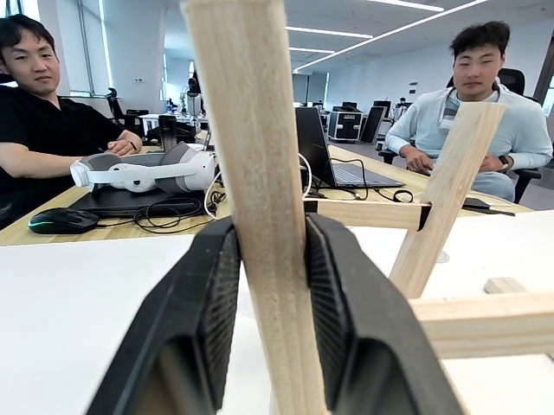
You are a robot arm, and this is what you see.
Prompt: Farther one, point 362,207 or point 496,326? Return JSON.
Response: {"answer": "point 362,207"}

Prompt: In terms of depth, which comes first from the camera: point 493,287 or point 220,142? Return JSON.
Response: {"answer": "point 220,142"}

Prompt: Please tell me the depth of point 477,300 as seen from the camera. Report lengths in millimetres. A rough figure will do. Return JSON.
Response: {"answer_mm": 109}

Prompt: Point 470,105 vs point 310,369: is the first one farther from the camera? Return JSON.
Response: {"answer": true}

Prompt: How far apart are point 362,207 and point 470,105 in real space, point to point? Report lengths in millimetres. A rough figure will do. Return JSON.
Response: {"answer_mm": 103}

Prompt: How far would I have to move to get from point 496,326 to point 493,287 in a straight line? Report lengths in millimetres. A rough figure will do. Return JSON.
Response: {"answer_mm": 295}

